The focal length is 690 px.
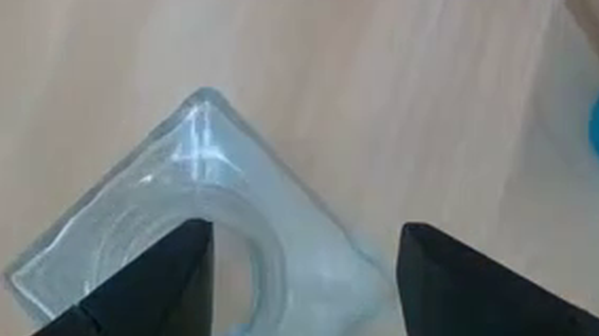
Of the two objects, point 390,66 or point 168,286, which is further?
point 390,66

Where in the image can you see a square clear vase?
[208,161]

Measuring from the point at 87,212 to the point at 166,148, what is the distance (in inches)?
1.09

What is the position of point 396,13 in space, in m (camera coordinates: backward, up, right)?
(-0.202, 0.046, 0.028)

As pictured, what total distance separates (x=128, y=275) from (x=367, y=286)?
0.378 ft

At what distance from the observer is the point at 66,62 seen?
194mm

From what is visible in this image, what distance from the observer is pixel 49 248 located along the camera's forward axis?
18.5 centimetres

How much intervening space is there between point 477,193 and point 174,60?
0.094 m

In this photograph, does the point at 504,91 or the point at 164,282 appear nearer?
the point at 164,282

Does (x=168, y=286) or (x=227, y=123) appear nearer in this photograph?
(x=168, y=286)

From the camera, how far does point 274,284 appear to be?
0.187 meters

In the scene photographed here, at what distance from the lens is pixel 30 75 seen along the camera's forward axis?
0.193 meters

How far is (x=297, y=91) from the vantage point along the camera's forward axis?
0.197m

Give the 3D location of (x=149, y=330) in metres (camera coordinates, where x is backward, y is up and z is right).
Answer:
(-0.068, -0.016, -0.015)

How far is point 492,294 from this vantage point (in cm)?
8.0

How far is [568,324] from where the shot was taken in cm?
7.4

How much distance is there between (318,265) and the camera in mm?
189
